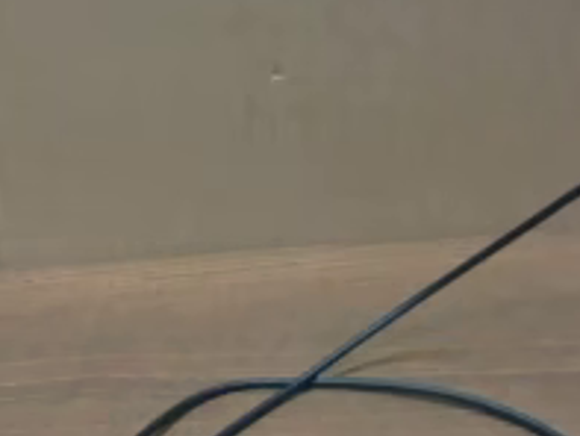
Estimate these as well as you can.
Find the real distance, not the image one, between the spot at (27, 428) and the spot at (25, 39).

~245 millimetres.

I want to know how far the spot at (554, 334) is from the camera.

~506 millimetres.

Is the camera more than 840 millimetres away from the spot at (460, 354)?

No.

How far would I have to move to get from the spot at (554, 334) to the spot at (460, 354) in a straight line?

~50 millimetres.

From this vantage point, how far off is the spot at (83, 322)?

~535 millimetres.

